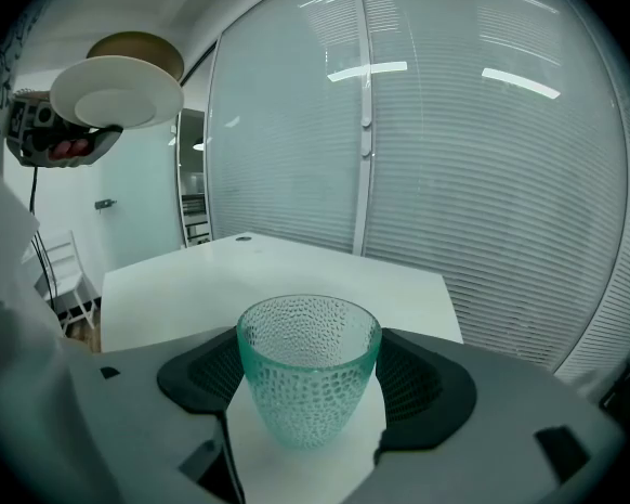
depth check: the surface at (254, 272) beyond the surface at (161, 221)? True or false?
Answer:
False
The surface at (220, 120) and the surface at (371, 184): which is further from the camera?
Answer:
The surface at (220, 120)
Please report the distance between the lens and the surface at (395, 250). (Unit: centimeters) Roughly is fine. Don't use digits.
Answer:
Fifty-four centimetres
